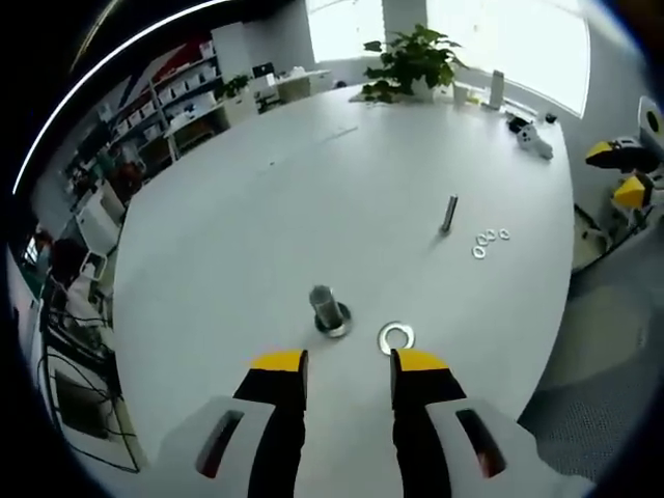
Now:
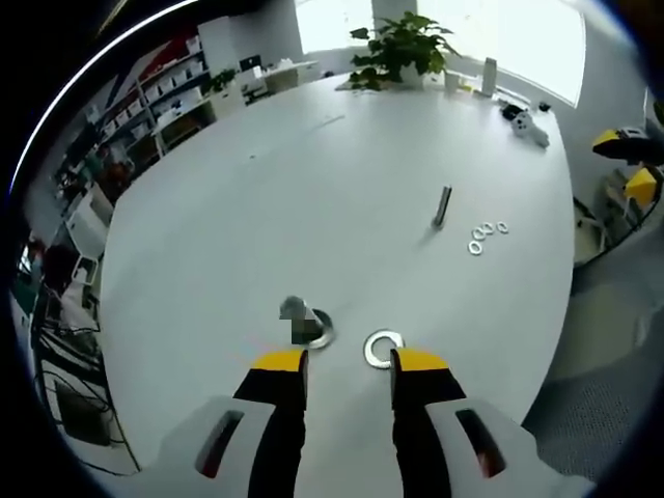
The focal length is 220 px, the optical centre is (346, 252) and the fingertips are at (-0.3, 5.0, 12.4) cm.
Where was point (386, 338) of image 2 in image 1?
[398, 329]
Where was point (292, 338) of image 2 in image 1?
[316, 325]
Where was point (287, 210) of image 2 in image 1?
[304, 215]
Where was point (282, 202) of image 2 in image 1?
[299, 208]
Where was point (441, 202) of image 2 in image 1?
[448, 211]
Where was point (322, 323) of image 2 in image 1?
[341, 314]
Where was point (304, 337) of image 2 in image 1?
[328, 324]
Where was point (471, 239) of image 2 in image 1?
[475, 244]
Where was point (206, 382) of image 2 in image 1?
[218, 376]
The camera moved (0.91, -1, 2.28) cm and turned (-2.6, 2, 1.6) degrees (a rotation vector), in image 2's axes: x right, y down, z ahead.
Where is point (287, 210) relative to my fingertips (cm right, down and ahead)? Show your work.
In image 1: (304, 215)
Lens distortion: small
With the camera's turn undone = (304, 215) rotated by (2.6, -2, -1.6) degrees = (294, 206)
Parallax in x = 294 − 287 = 7 px, too small to triangulate
Depth ≈ 29.6 cm
Right of the camera ≈ -8.1 cm
Down from the camera ≈ -6.0 cm
From the fingertips = (right, down, depth) − fingertips = (-8.1, -6.0, 29.6) − (-0.3, 5.0, 12.4) = (-7.8, -11.0, 17.2) cm
If I closed now, would that point be between the fingertips? no
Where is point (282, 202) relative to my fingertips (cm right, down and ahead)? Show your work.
In image 1: (299, 208)
Lens distortion: small
With the camera's turn undone = (299, 208) rotated by (2.6, -2, -1.6) degrees = (289, 199)
Parallax in x = 289 − 282 = 7 px, too small to triangulate
Depth ≈ 30.7 cm
Right of the camera ≈ -9.3 cm
Down from the camera ≈ -7.3 cm
From the fingertips = (right, down, depth) − fingertips = (-9.3, -7.3, 30.7) − (-0.3, 5.0, 12.4) = (-9.0, -12.3, 18.3) cm
If I closed now, would that point be between the fingertips? no
